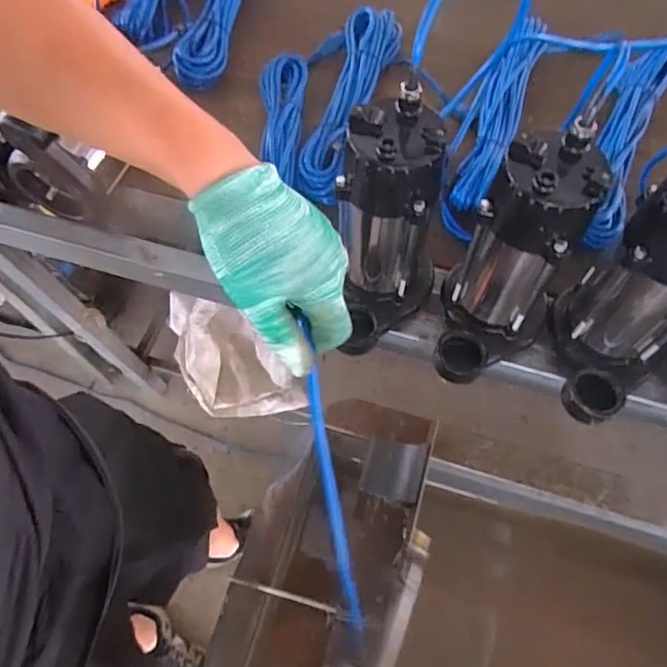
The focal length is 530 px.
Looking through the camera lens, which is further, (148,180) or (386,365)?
(386,365)

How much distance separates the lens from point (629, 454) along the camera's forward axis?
1.320 meters

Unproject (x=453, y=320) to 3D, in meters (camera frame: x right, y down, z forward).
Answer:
(0.138, -0.015, 0.611)

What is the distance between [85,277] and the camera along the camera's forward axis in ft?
4.448

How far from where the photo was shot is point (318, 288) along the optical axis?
336 mm

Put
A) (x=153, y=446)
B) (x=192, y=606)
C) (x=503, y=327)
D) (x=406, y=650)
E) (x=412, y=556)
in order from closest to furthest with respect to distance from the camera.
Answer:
(x=412, y=556) → (x=503, y=327) → (x=153, y=446) → (x=406, y=650) → (x=192, y=606)

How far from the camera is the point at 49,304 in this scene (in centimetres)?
96.0

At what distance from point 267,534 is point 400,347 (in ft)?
0.868

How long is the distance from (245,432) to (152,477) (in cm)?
78.7

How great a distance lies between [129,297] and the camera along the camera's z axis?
4.557 feet

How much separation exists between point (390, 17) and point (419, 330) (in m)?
0.519

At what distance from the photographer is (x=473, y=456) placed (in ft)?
1.841

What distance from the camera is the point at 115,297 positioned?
1.395 m

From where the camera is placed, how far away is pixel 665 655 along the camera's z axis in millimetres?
666

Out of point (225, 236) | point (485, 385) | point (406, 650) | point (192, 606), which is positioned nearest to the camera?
point (225, 236)

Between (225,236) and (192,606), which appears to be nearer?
(225,236)

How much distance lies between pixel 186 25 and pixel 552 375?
0.700m

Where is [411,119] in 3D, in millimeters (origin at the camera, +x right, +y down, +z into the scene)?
(67, -186, 460)

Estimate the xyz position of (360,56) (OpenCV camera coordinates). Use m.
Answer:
(0.039, -0.407, 0.779)

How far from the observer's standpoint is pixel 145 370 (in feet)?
4.361

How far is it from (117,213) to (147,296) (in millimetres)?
694

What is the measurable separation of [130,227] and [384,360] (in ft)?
2.710

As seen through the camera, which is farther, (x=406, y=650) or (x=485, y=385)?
(x=485, y=385)
